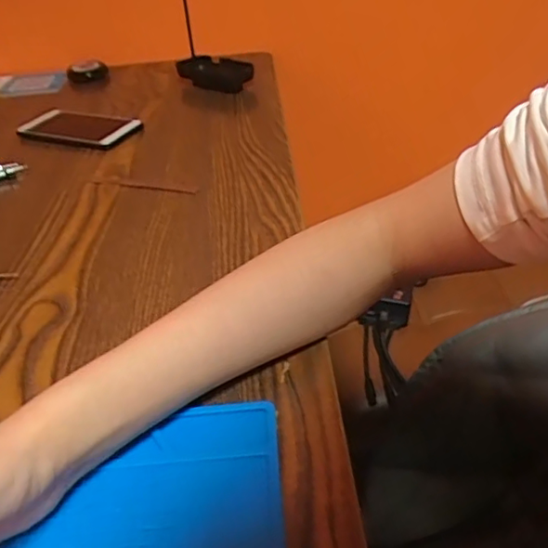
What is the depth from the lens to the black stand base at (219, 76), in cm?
74.9
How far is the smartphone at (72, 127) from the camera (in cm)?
65.8
